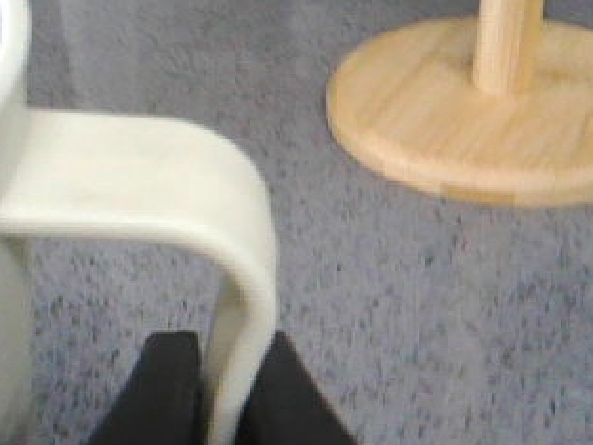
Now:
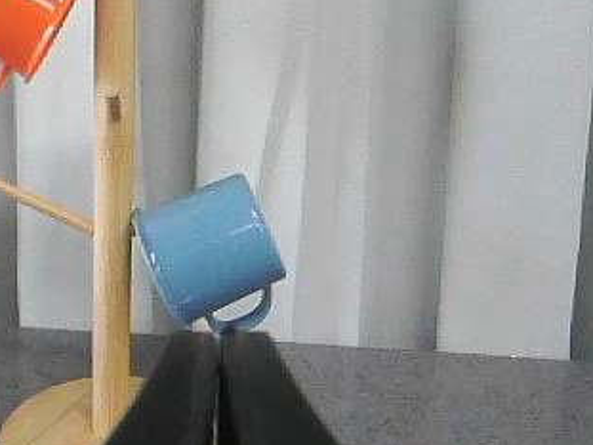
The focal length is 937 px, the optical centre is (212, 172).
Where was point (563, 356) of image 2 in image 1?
out of view
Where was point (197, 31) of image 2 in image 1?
out of view
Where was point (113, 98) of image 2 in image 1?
out of view
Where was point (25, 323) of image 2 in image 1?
out of view
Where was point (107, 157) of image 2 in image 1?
out of view
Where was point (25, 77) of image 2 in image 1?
out of view
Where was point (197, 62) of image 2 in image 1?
out of view
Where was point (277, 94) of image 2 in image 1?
out of view
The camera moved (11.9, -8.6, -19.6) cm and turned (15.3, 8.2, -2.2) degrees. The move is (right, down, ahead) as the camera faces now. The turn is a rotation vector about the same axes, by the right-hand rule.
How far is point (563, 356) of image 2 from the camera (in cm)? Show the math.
Same point in image 1: out of view, so can't triangulate
Estimated depth ≈ 69.2 cm
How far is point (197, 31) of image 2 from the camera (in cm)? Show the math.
Same point in image 1: out of view, so can't triangulate
Estimated depth ≈ 66.8 cm
